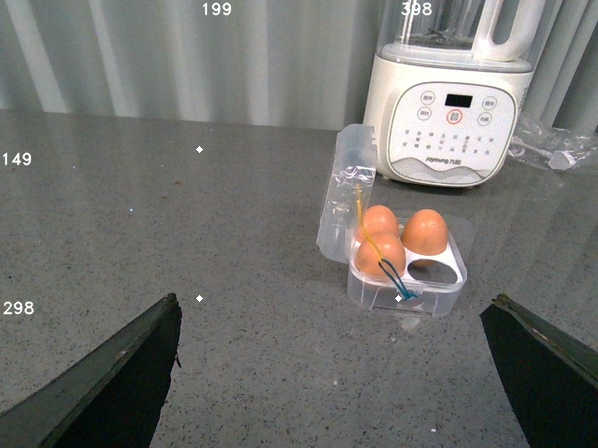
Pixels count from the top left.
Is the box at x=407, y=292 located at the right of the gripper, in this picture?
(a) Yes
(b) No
a
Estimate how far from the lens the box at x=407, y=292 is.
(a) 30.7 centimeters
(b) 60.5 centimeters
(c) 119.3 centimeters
a
